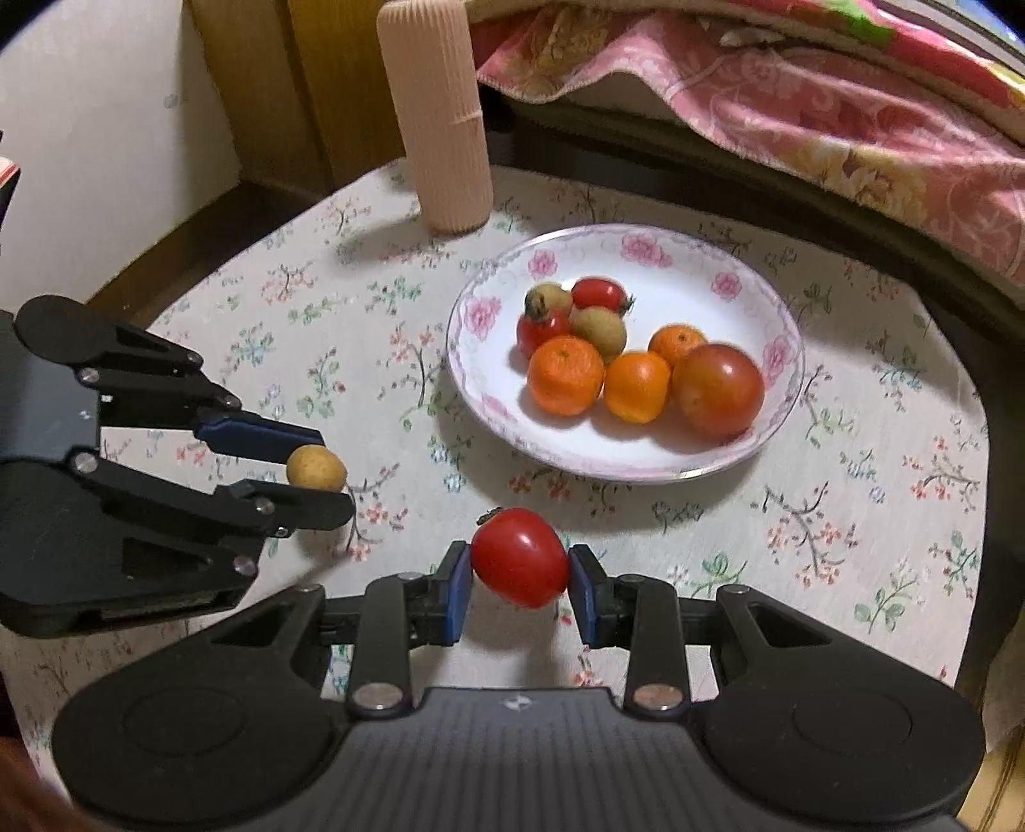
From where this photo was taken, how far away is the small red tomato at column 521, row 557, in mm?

131 mm

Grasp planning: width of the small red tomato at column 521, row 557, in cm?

3 cm

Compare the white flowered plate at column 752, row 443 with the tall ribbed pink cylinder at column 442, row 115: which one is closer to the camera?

The white flowered plate

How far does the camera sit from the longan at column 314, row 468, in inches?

7 in

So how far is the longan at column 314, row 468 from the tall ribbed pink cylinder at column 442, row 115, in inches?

9 in

